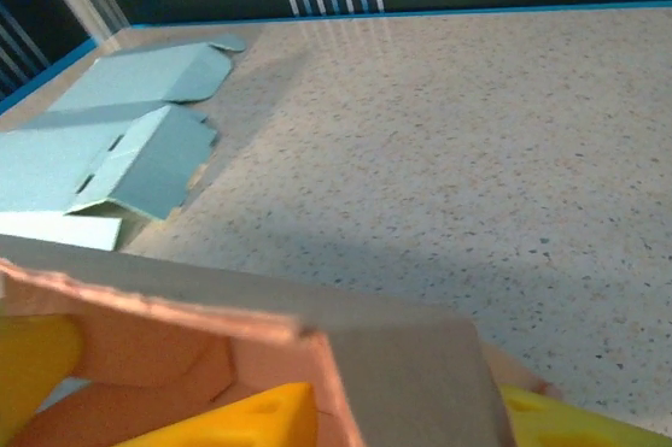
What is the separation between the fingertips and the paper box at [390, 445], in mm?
44 millimetres.
